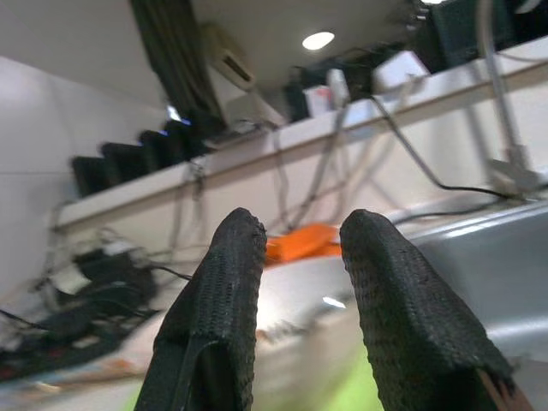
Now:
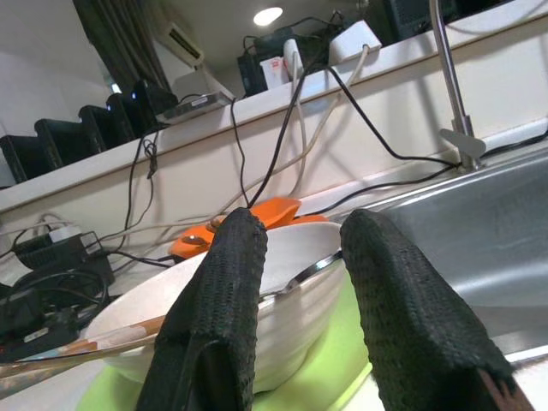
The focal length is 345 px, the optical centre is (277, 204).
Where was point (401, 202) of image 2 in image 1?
[445, 234]
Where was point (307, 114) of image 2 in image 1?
[351, 141]
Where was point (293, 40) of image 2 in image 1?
[337, 70]
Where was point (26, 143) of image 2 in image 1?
[92, 163]
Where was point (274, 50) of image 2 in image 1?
[321, 78]
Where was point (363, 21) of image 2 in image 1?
[408, 51]
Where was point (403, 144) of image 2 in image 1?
[449, 173]
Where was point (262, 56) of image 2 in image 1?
[310, 84]
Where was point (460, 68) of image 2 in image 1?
[513, 97]
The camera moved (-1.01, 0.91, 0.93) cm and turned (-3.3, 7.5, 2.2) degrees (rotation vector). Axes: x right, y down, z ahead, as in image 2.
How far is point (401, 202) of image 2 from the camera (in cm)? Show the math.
Match in image 1: (445, 234)
Lens distortion: small
With the camera's turn undone = (445, 234) rotated by (3.3, -7.5, -2.2) degrees = (392, 208)
Shift in x = 392 - 401 = -9 px, too small to triangulate
Estimated depth ≈ 53.7 cm
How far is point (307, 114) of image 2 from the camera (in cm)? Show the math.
Match in image 1: (351, 141)
Lens distortion: small
With the camera's turn undone = (351, 141) rotated by (3.3, -7.5, -2.2) degrees = (303, 120)
Shift in y = 120 - 114 = 6 px, too small to triangulate
Estimated depth ≈ 62.3 cm
